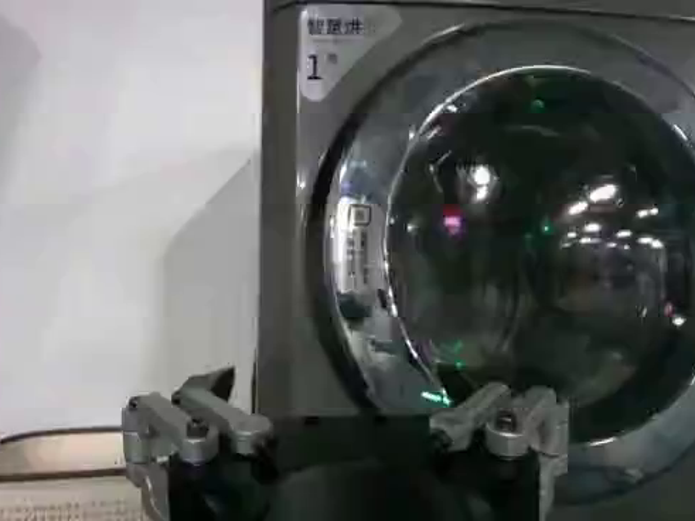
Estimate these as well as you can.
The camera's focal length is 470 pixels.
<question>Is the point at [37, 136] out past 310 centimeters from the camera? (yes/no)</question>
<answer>no</answer>
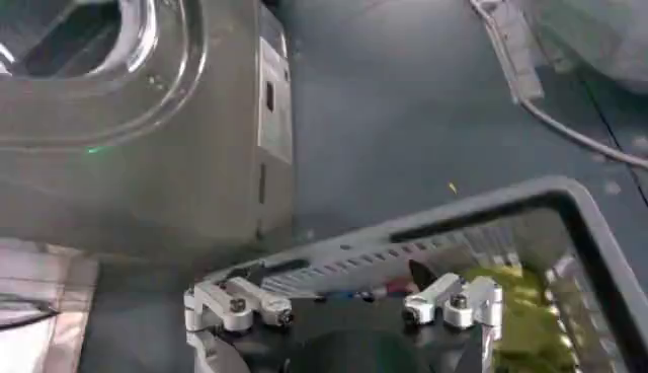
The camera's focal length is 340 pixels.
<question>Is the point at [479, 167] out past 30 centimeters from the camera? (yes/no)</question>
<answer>yes</answer>
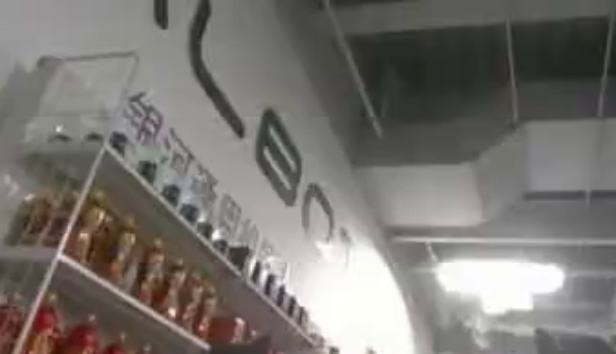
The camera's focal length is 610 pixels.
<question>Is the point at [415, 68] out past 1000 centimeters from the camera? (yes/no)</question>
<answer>no</answer>
